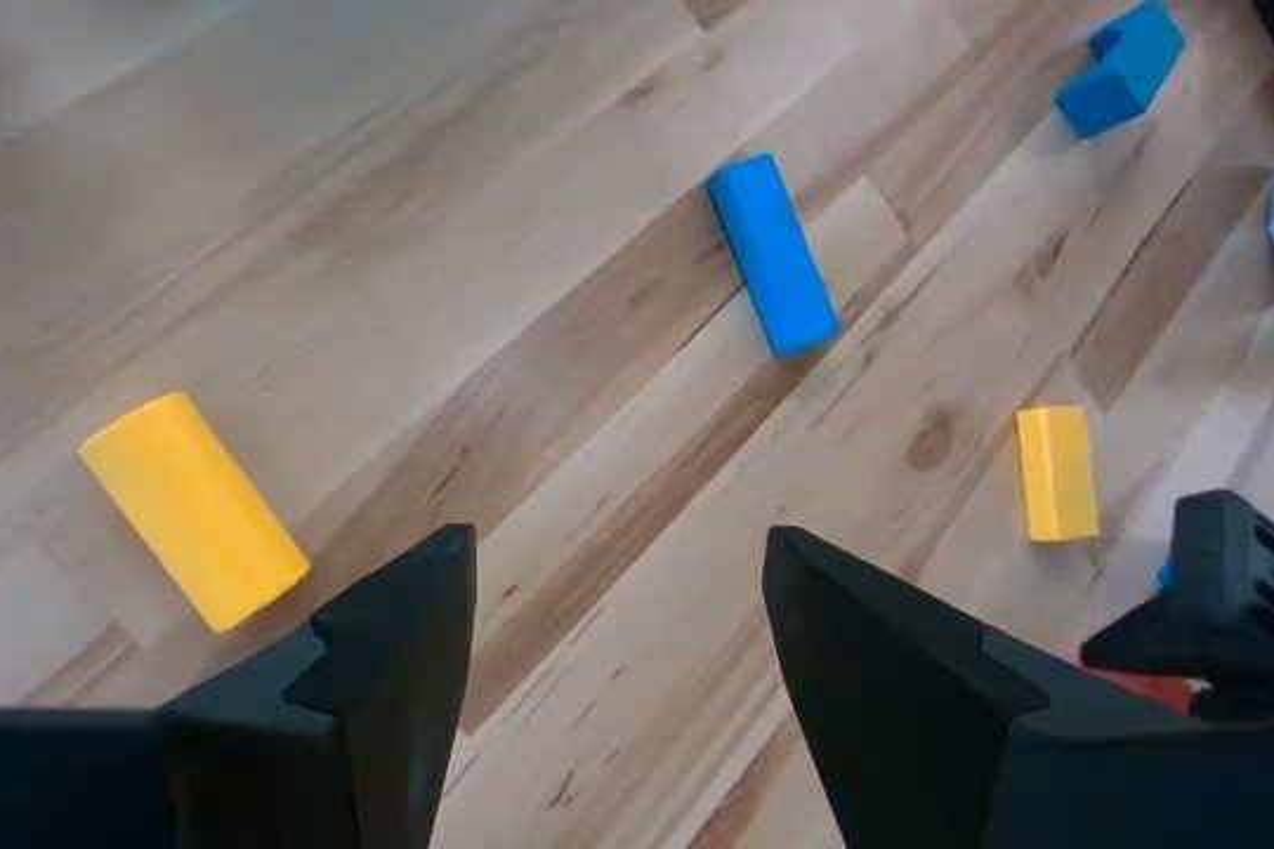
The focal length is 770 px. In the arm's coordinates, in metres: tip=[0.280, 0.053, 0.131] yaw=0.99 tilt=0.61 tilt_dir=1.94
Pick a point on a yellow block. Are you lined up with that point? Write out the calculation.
Yellow block: at (185, 494)
Where the gripper would land if it went straight down: (422, 550)
Offset right in the image ≈ -0.068 m
Offset up in the image ≈ 0.015 m
Image right, in the arm's axes = (cos(yaw), sin(yaw)) = (cos(0.99), sin(0.99)) = (0.549, 0.836)
Image up, in the arm's axes = (-sin(yaw), cos(yaw)) = (-0.836, 0.549)
Move = offset right * image right + offset up * image up = -0.068 * (0.549, 0.836) + 0.015 * (-0.836, 0.549) = (-0.050, -0.049) m
Target = tip + move = (0.280, 0.053) + (-0.050, -0.049) = (0.230, 0.004) m
Distance to move = sqrt((-0.050)^2 + (-0.049)^2) = 0.070 m
Lined up (within 0.02 m)? 0.070 >= 0.02, so no
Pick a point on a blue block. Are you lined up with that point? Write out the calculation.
Blue block: at (751, 196)
Where the gripper would land if it went straight down: (422, 550)
Offset right in the image ≈ 0.119 m
Offset up in the image ≈ 0.133 m
Image right, in the arm's axes = (cos(yaw), sin(yaw)) = (cos(0.99), sin(0.99)) = (0.549, 0.836)
Image up, in the arm's axes = (-sin(yaw), cos(yaw)) = (-0.836, 0.549)
Move = offset right * image right + offset up * image up = 0.119 * (0.549, 0.836) + 0.133 * (-0.836, 0.549) = (-0.046, 0.173) m
Target = tip + move = (0.280, 0.053) + (-0.046, 0.173) = (0.234, 0.226) m
Distance to move = sqrt((-0.046)^2 + 0.173^2) = 0.179 m
Lined up (within 0.02 m)? 0.179 >= 0.02, so no
